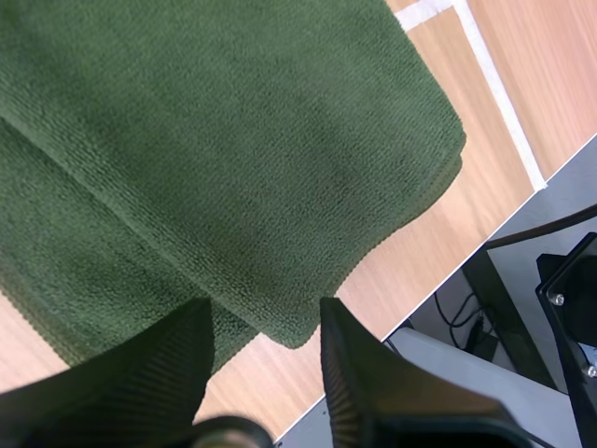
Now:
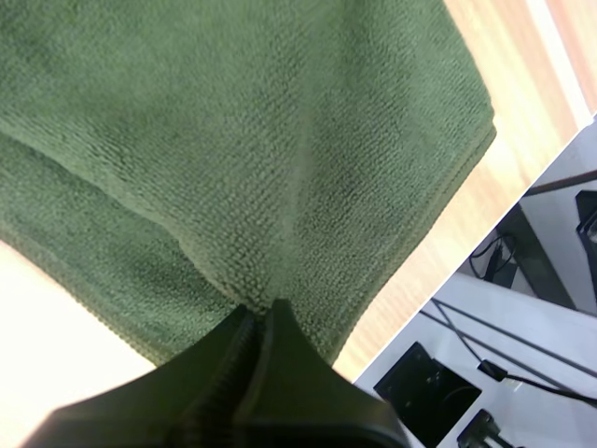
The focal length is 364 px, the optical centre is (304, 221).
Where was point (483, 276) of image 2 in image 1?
[464, 348]
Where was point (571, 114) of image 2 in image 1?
[527, 177]
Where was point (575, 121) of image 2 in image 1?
[531, 184]
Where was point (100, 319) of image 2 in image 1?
[25, 316]
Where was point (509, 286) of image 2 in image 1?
[490, 359]
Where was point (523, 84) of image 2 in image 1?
[479, 144]
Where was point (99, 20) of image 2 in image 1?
[78, 36]
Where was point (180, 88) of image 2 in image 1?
[144, 102]
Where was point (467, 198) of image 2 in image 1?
[423, 243]
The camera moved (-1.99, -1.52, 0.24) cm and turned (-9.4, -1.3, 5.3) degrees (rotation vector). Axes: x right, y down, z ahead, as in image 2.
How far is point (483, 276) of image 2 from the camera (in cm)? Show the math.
Same point in image 1: (464, 348)
Lens distortion: small
Corrected for the turn = (464, 348) rotated by (9.4, 1.3, -5.3) degrees = (476, 270)
Disparity in x = 476 - 483 = -7 px, too small to triangulate
Depth ~ 101.1 cm
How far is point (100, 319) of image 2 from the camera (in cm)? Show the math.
Same point in image 1: (25, 316)
Lens distortion: small
Corrected for the turn = (25, 316) rotated by (9.4, 1.3, -5.3) degrees = (54, 277)
Disparity in x = 54 - 100 = -46 px
Pixels from centre = 54 - 304 = -250 px
Depth = (focal length * move right - pixels from centre * move ahead) / disparity = (364 * (-1.99) - (-250) * 0.24) / (-46) = (-724.36 - (-60)) / (-46) = -664.36 / (-46) = 14.4 cm
